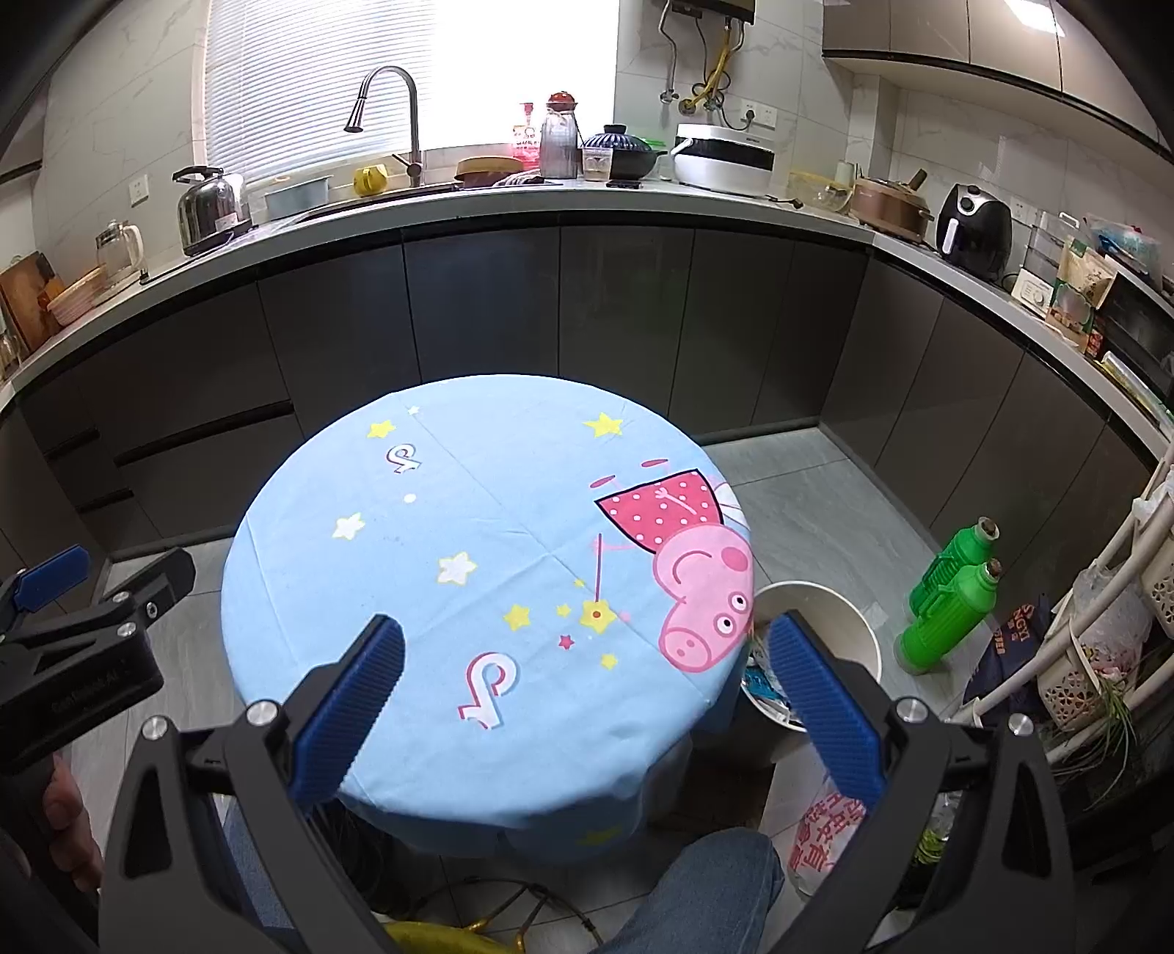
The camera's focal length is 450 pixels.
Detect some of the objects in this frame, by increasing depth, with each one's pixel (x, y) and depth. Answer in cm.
- blue tablecloth: [566, 576], 39.3 cm
- green bottle: [960, 605], 70.1 cm
- green bottle: [971, 546], 77.1 cm
- glass jar: [560, 155], 98.4 cm
- white rice cooker: [714, 158], 98.6 cm
- brown cooking pot: [892, 208], 102.0 cm

